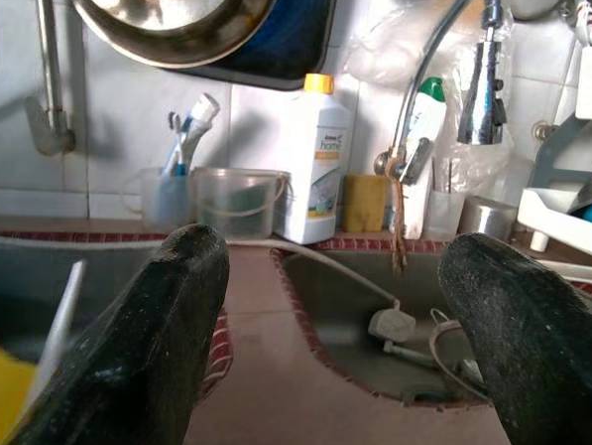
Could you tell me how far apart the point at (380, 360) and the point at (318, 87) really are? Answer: I get 0.398 m.
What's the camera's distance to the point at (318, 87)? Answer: Around 0.530 m.
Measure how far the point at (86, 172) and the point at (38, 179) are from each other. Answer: Around 0.062 m.
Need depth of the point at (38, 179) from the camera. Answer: The depth is 0.552 m.
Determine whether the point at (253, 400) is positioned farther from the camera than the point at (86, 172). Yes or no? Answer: no
